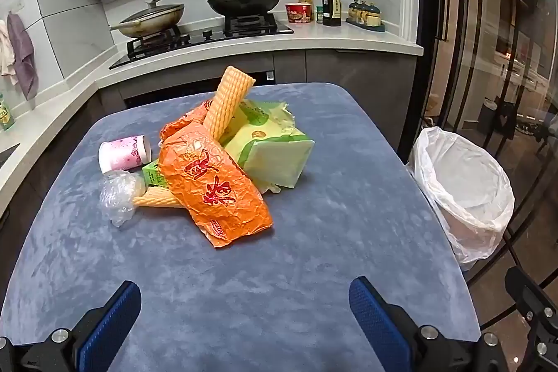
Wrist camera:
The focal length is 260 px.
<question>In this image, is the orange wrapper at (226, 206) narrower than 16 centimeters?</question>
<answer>yep</answer>
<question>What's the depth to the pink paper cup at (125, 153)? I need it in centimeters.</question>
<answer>39.6</answer>
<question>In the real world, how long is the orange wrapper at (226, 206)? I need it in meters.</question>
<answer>0.145</answer>
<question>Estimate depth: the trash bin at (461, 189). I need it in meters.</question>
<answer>0.441</answer>
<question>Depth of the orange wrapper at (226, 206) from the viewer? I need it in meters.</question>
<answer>0.280</answer>
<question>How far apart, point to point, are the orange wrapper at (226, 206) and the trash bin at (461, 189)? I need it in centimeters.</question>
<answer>56.5</answer>
